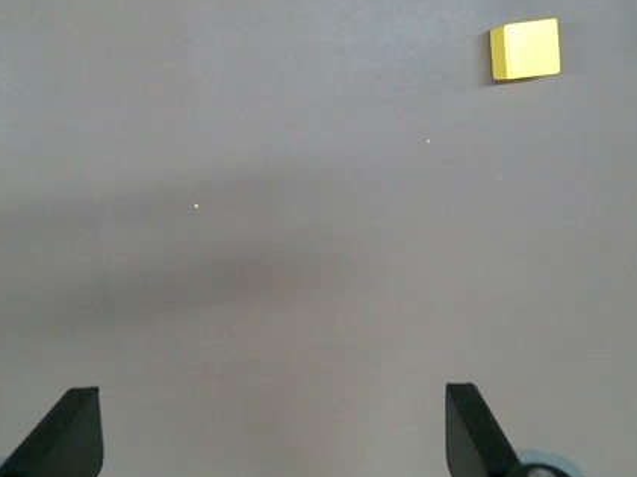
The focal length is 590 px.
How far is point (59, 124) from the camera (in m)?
0.599
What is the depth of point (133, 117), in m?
0.596
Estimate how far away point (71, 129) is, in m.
0.599
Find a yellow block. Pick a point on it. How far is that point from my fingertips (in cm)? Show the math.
Where the fingertips would meet: at (273, 396), depth: about 16.4 cm
Yellow block: at (525, 50), depth: about 53.1 cm
Ahead = object depth - fingertip depth = 53.1 - 16.4 = 36.7 cm
Right of the fingertips: about 20.5 cm
Down from the fingertips: about -18.0 cm
Distance = sqrt(ahead^2 + right^2 + down^2) = sqrt(36.7^2 + 20.5^2 + (-18.0)^2) = 45.7 cm
